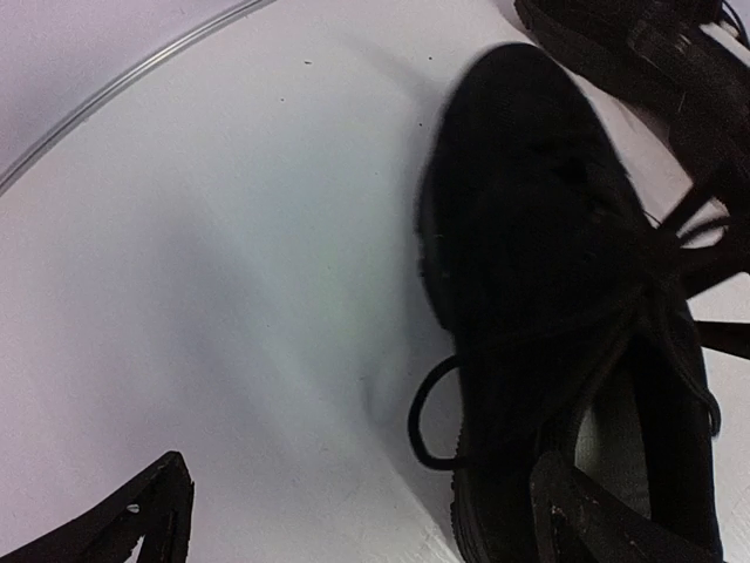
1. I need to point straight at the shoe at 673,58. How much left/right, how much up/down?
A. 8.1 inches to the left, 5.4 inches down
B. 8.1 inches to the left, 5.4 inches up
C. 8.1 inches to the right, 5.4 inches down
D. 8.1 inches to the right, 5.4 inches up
D
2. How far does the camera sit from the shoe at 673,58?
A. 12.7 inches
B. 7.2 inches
B
